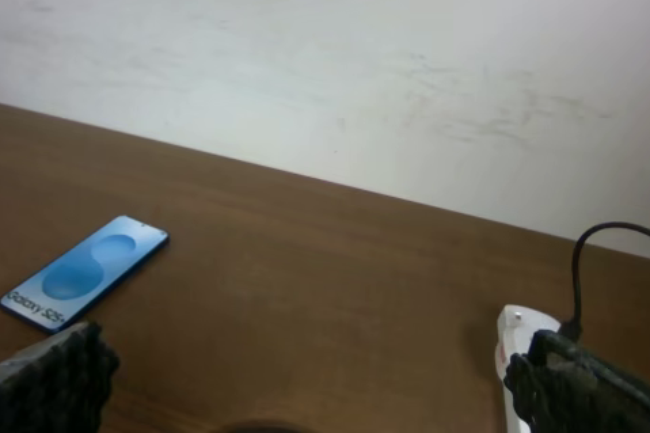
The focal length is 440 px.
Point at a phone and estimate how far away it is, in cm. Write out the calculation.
Position in the image: (53, 297)
Edge pixels: (23, 319), (154, 227)
Apparent span = √((154 - 23)² + (319 - 227)²) = 160 px
Physical span ≈ 15.5 cm
Depth = focal length · physical span / apparent span = 440 · 15.5 / 160 = 42.6 cm
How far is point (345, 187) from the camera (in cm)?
65.2
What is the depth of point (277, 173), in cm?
66.4
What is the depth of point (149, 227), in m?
0.51
